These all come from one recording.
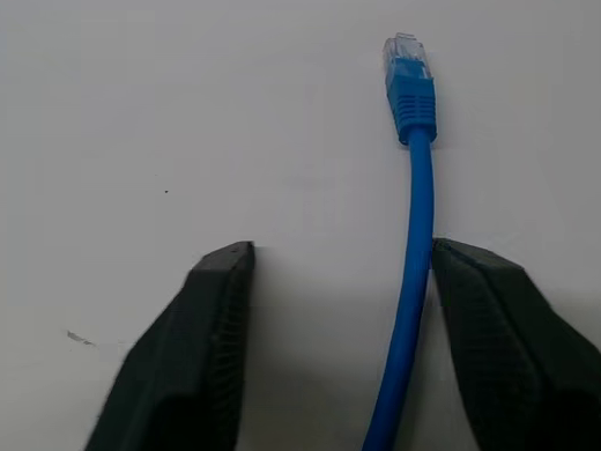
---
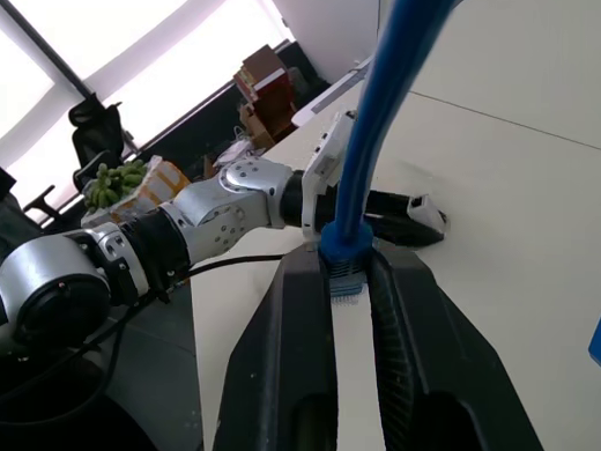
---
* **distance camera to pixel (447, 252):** 14.3 inches.
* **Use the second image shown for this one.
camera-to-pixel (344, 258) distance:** 3.6 inches.
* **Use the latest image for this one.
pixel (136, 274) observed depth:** 13.5 inches.
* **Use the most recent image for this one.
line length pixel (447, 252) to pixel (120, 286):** 10.0 inches.
